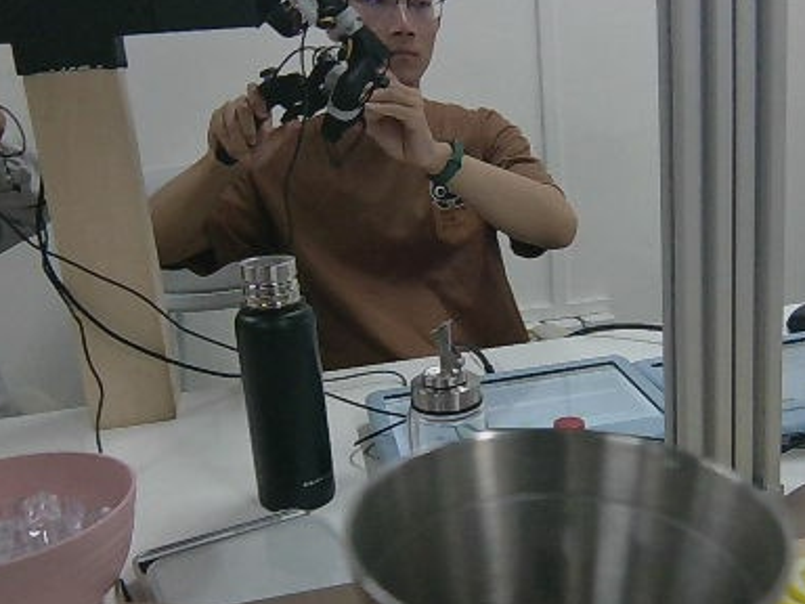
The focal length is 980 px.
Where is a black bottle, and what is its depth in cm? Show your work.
Position in the image: (275, 321)
Endpoints: (245, 388), (322, 378)
Size in the image = sqrt((322 - 245)^2 + (388 - 378)^2) = 78 px
True size ≈ 6.7 cm
Distance = focal length * true size / size in the image = 980 * 6.7 / 78 = 84.2 cm
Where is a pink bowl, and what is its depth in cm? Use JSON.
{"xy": [32, 594], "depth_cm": 63.8}
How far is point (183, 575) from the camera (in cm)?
70.7
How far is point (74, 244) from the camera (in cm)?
104.8
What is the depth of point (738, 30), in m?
0.50
